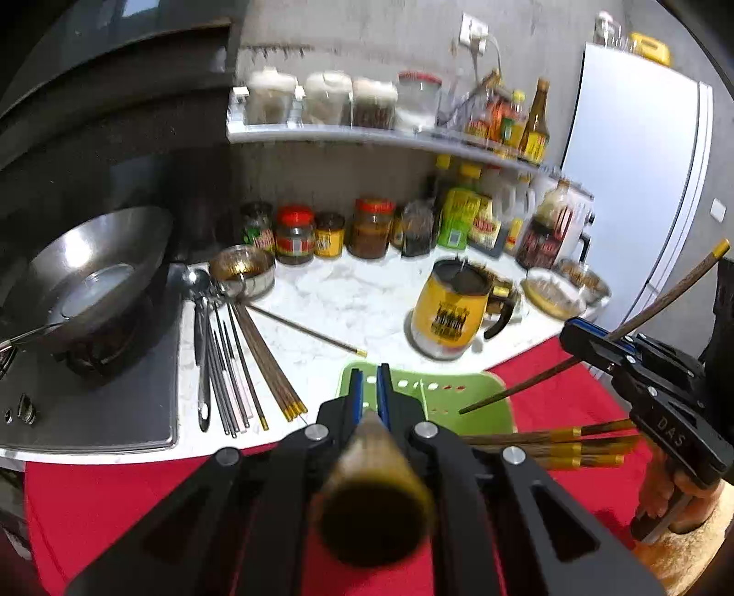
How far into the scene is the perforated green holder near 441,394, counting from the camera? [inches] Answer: 9.8
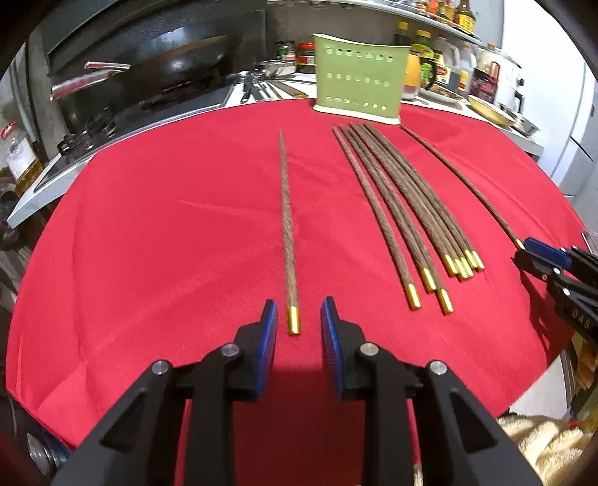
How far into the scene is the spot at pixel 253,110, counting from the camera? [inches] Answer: 13.1
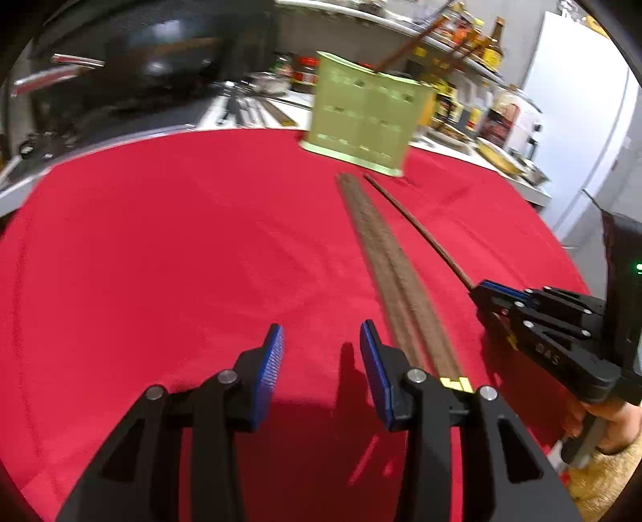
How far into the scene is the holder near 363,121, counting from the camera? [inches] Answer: 10.0
